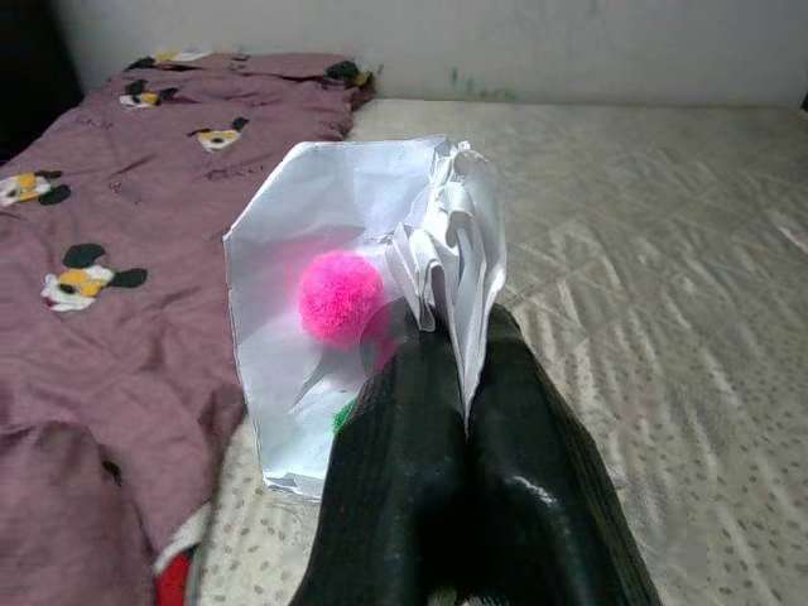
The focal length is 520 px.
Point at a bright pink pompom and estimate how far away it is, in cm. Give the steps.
Position in the image: (341, 296)
Edges: (313, 335), (361, 258)
Size in the image = sqrt((361 - 313)^2 + (335 - 258)^2) = 91 px
Actual size ≈ 1.9 cm
Distance from the camera = focal length * actual size / size in the image = 520 * 1.9 / 91 = 10.9 cm
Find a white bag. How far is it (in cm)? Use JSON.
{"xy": [410, 205], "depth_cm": 10.9}
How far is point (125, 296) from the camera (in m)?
0.645
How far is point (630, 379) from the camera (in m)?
0.570
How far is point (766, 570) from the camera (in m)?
0.414
